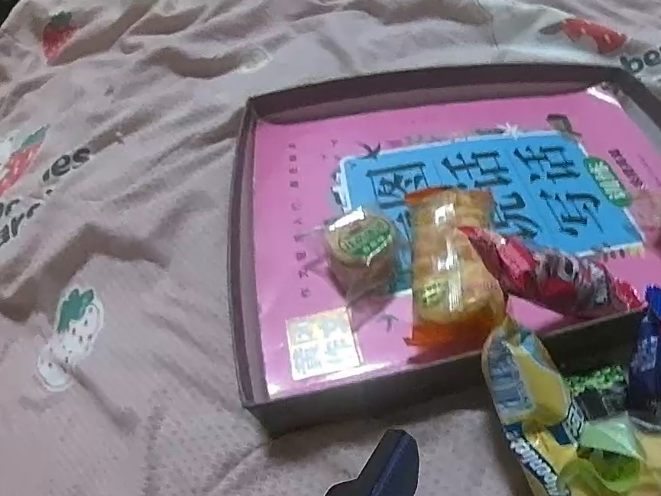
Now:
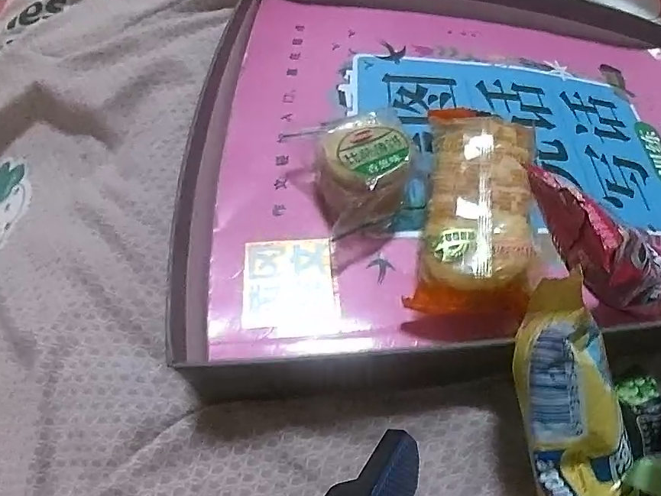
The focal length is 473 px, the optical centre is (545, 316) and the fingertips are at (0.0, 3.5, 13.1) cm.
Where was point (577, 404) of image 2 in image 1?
[522, 385]
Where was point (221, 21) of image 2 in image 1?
[226, 150]
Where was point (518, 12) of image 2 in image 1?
[467, 89]
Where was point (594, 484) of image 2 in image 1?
[556, 446]
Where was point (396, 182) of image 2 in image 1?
[385, 256]
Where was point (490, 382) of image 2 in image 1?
[481, 388]
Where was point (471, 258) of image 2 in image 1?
[446, 300]
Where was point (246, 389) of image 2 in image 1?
[300, 420]
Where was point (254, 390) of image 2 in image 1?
[306, 420]
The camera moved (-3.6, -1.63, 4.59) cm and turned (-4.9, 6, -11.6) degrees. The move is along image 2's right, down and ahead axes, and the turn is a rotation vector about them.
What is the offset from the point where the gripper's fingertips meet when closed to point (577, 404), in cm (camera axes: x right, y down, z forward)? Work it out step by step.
In image 1: (522, 385)
Lens distortion: small
Corrected for the turn = (522, 385) rotated by (4.9, -6, 11.6) degrees = (463, 334)
Shift in x = 463 - 577 = -114 px
Pixels from centre = 463 - 545 = -82 px
Depth = (focal length · move right - pixels from centre · move ahead) / shift = (473 · (-3.6) - (-82) · 4.59) / (-114) = (-1702.8 - (-376.38)) / (-114) = -1326.42 / (-114) = 11.6 cm
Right of the camera = (x - centre x) · depth / focal length = (577 - 545) · 11.6 / 473 = 0.8 cm
Down from the camera = (y - centre y) · depth / focal length = (404 - 316) · 11.6 / 473 = 2.2 cm
From the fingertips = (right, down, depth) - fingertips = (0.8, 2.2, 11.6) - (0.0, 3.5, 13.1) = (0.8, -1.3, -1.5) cm
Would the fingertips close on that exact spot? maybe
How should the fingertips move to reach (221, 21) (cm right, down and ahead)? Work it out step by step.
In image 1: (226, 150)
Lens distortion: too large to triangulate
Depth ≈ 17.3 cm
Right of the camera ≈ -17.7 cm
Down from the camera ≈ -16.1 cm
From the fingertips = (right, down, depth) - fingertips = (-17.7, -16.1, 17.3) - (0.0, 3.5, 13.1) = (-17.7, -19.6, 4.2) cm
Would the fingertips close on that exact spot? no
